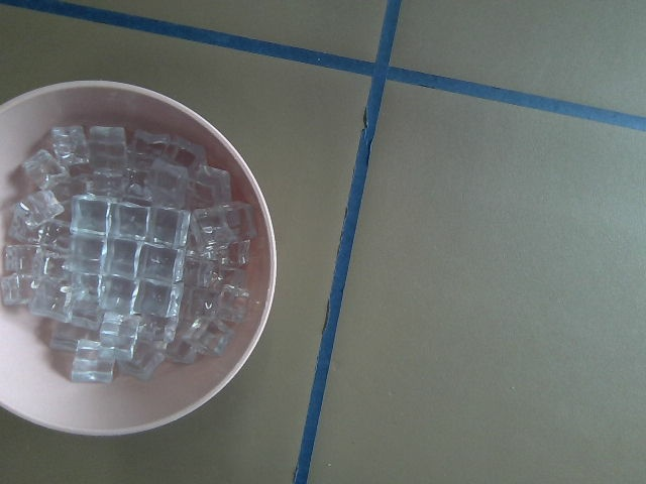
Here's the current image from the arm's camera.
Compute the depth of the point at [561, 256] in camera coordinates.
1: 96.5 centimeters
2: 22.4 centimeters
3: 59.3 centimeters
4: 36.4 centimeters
4: 36.4 centimeters
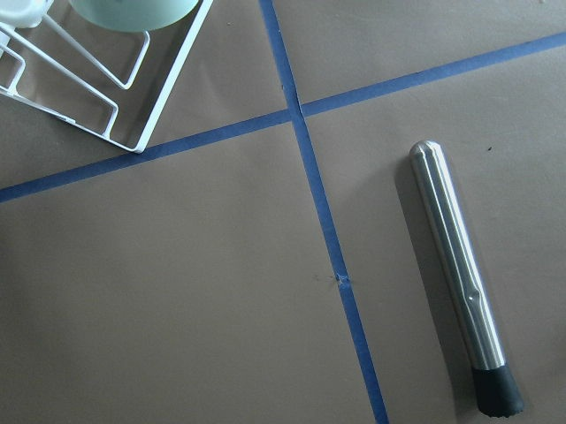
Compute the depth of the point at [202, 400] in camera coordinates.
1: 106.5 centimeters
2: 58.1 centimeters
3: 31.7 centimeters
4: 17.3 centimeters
3: 31.7 centimeters
